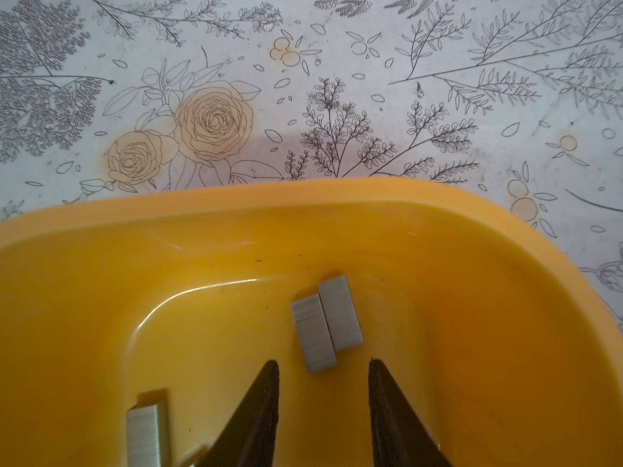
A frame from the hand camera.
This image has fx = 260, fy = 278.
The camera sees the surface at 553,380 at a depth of 0.06 m.
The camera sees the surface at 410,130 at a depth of 0.13 m.
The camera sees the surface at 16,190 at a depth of 0.13 m.
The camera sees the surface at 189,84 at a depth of 0.14 m.
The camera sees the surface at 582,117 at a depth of 0.13 m.
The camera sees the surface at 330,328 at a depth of 0.11 m.
